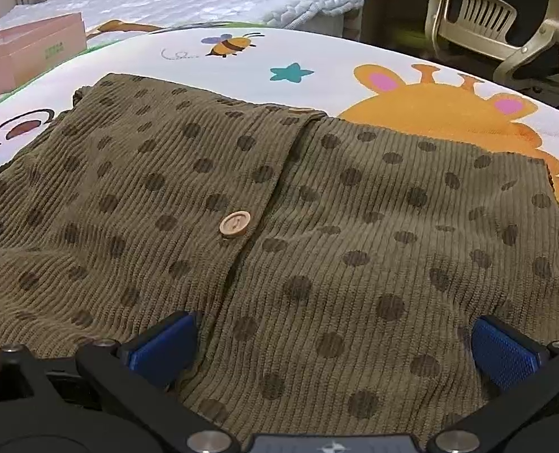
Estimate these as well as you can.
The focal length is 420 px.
How far back from the olive-brown dotted corduroy garment at column 306, row 221 is the cartoon-printed bed mat at column 441, row 86 along the optical axis? A rough figure will do. Say it as you would aloud.
Answer:
nineteen centimetres
How far into the scene is the spot at pixel column 481, row 23, counting from the camera? A rough figure will do. Say it as you would aloud.
Answer:
ninety-nine centimetres
What is the depth value of the spot at pixel column 349, row 180? A rough figure will do. Say it as you would aloud.
Answer:
nineteen centimetres
